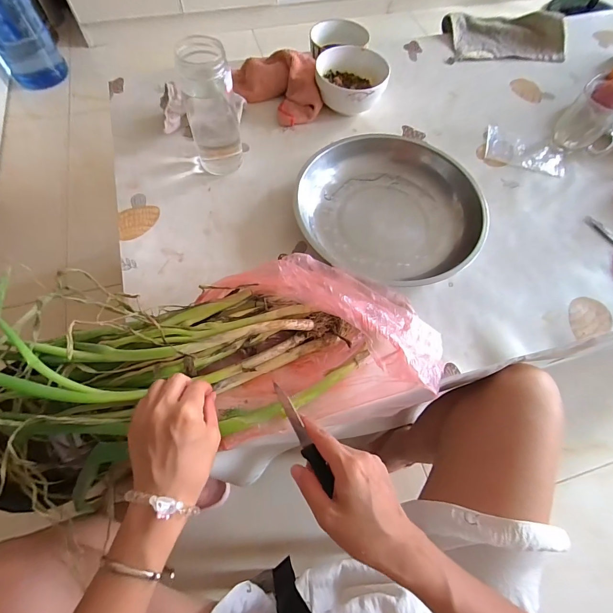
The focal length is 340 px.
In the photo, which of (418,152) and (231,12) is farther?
(231,12)

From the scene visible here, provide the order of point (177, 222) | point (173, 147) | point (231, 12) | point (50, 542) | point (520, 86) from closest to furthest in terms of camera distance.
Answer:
point (50, 542), point (177, 222), point (173, 147), point (520, 86), point (231, 12)

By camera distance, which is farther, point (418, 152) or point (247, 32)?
point (247, 32)

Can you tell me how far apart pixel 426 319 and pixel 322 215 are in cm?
21.6

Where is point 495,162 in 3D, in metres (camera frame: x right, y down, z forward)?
(0.329, -0.251, 0.594)

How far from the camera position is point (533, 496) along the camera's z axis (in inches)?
16.69

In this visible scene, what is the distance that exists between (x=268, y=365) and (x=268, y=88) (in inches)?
20.32

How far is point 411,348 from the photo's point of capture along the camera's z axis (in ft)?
1.14

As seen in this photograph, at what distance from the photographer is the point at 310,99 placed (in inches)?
23.19

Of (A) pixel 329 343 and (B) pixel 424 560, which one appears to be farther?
(A) pixel 329 343

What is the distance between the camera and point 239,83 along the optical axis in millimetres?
634

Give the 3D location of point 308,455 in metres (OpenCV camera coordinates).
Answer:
(0.002, 0.148, 0.337)

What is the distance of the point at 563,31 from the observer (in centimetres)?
74.9

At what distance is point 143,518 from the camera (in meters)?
0.27

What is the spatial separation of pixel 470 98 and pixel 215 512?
1.04m

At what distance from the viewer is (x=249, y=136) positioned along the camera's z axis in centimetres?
58.5

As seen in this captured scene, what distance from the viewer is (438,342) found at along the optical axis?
0.37 metres

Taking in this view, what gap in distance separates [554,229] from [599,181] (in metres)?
0.17

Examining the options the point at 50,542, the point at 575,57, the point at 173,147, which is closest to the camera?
the point at 50,542

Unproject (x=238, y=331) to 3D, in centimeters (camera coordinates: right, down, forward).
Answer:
(-7.4, 2.7, 37.2)

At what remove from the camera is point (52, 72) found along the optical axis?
131.3 cm

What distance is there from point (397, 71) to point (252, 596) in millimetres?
906

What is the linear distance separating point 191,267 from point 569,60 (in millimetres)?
952
